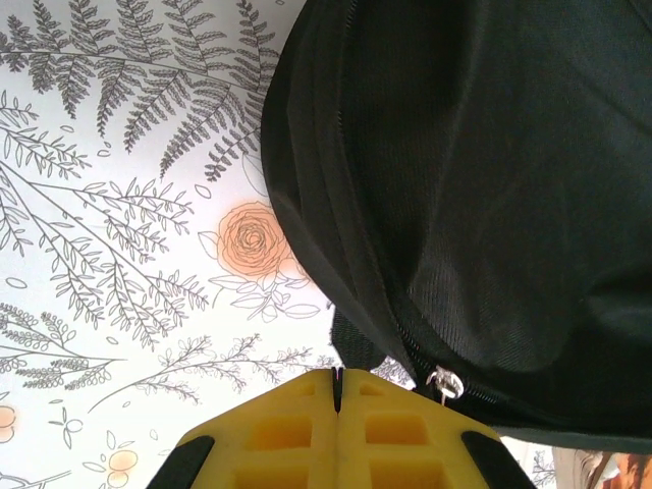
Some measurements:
Of point (64, 421) and point (559, 474), the shallower in depth is point (64, 421).
Relative to the camera, point (316, 301) sits at a depth of 226 mm.
Point (186, 206) has a depth from the camera of 196 mm.
